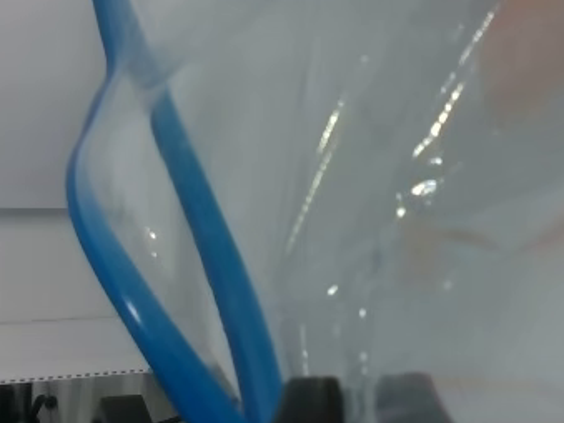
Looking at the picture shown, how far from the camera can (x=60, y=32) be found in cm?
98.5

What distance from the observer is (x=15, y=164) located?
105.1cm

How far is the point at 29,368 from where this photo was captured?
1863mm

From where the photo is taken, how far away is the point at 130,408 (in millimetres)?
683

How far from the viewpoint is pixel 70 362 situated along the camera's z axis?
187.1cm

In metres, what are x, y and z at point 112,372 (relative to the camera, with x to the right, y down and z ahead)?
(-0.319, 0.302, 1.910)

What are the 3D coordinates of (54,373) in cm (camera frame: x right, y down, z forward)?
(-41.9, 29.8, 187.7)

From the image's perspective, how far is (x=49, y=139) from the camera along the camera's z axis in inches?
41.07

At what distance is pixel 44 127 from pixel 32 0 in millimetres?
135

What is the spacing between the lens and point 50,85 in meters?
1.012

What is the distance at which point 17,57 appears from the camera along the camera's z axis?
3.250 feet

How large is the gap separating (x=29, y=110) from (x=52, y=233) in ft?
2.441

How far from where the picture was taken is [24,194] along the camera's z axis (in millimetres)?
1072

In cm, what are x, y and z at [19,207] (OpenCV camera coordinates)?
(-27.8, -0.5, 107.8)
